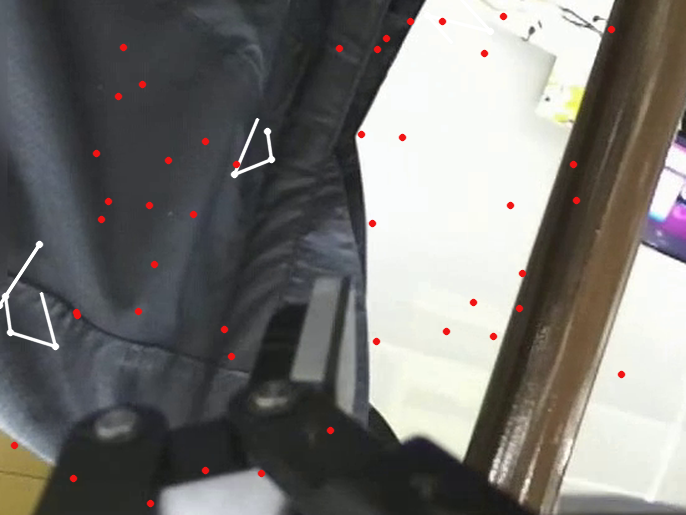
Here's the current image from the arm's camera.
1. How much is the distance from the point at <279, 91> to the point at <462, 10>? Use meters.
2.3 meters
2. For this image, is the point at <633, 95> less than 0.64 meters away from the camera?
yes
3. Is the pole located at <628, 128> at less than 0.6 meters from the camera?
yes
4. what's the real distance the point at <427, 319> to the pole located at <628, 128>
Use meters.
2.4 meters
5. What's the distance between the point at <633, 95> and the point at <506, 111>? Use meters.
2.4 meters
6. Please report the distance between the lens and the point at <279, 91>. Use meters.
0.3 meters
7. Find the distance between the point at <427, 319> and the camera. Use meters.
2.7 meters
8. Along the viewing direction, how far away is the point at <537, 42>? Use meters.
2.5 meters
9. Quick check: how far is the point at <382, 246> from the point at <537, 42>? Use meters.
0.8 meters
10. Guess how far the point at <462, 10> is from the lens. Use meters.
2.5 meters
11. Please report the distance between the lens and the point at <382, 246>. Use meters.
2.6 meters
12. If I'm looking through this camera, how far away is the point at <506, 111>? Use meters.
2.6 meters
